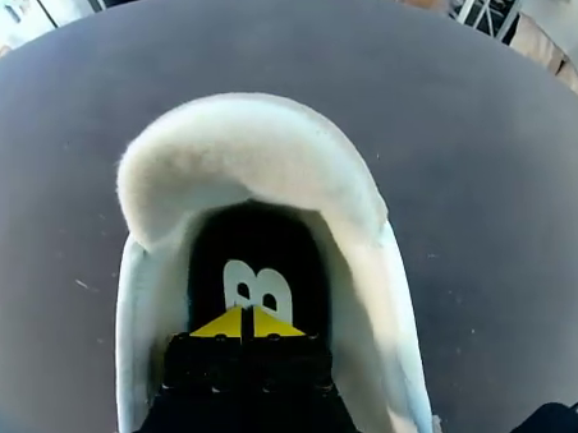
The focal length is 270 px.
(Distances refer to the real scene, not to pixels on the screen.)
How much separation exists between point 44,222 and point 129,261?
0.170m

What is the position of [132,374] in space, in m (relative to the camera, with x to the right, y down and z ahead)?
(-0.042, 0.046, 0.057)

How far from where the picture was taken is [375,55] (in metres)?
0.201

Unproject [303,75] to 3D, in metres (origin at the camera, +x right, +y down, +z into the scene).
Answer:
(0.014, -0.107, 0.189)

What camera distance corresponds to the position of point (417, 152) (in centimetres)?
17.3

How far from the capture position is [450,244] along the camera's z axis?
0.508 feet

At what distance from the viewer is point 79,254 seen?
0.466ft

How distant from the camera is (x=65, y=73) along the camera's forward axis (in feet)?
0.632

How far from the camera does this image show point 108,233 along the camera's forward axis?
14.7 cm

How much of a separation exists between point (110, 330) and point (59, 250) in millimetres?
72

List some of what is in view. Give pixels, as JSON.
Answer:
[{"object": "black insole", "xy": [258, 277]}, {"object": "padded heel collar", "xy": [251, 153]}]

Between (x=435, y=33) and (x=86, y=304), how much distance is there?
413mm

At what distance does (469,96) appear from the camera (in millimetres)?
195

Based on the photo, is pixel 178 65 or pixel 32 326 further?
pixel 178 65

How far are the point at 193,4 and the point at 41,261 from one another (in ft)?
0.998

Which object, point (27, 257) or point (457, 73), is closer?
point (27, 257)

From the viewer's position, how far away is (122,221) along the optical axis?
0.492ft

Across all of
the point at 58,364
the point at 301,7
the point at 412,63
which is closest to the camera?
the point at 58,364
